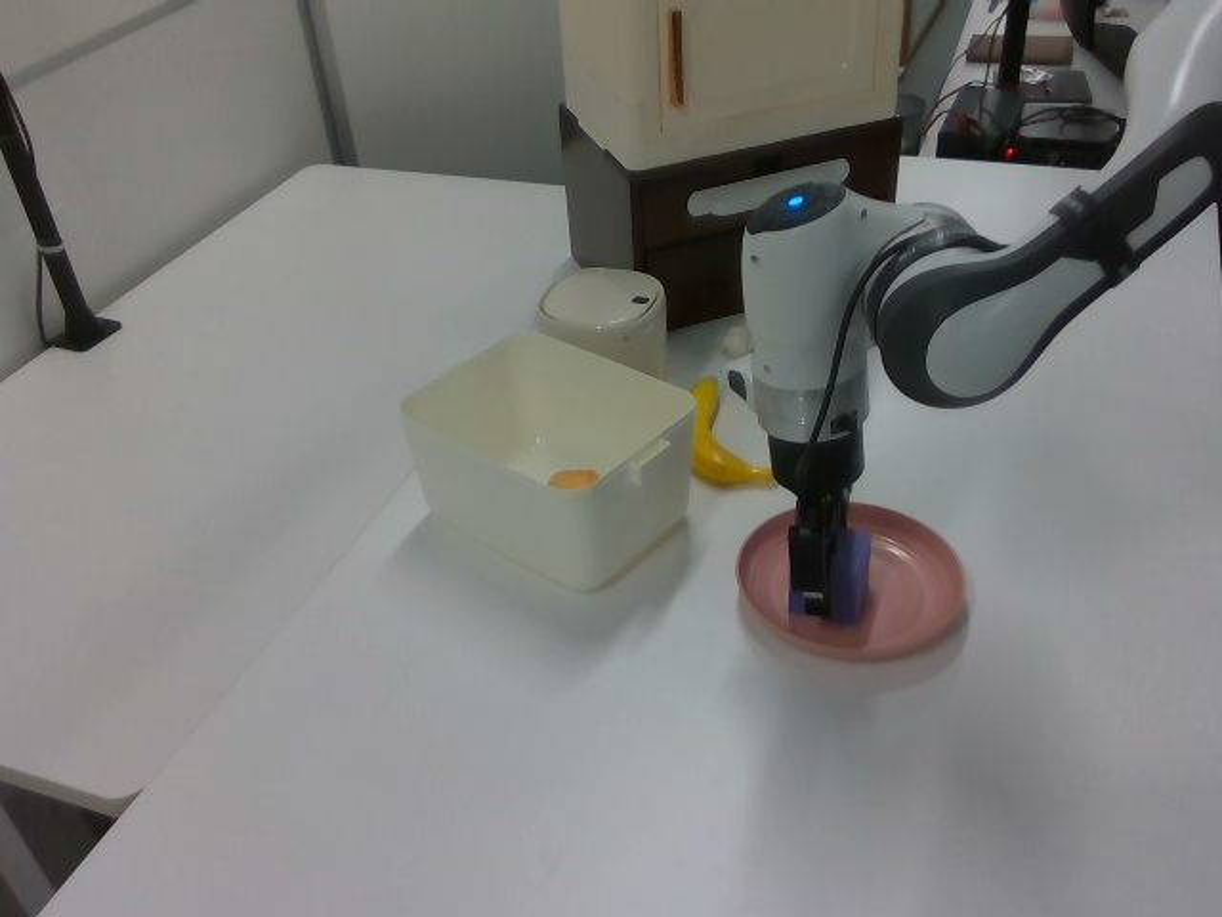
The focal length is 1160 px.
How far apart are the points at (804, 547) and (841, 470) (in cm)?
6.5
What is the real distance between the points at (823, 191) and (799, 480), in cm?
22.5
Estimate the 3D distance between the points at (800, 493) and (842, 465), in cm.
4.1
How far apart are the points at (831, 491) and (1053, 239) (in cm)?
26.6
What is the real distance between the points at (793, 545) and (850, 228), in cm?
24.9
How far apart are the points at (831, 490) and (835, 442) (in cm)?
3.9
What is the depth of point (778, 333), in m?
0.828
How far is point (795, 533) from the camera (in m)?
0.901
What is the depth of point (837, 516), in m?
0.933
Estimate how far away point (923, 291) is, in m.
0.746
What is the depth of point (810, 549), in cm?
90.1
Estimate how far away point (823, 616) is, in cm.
95.6
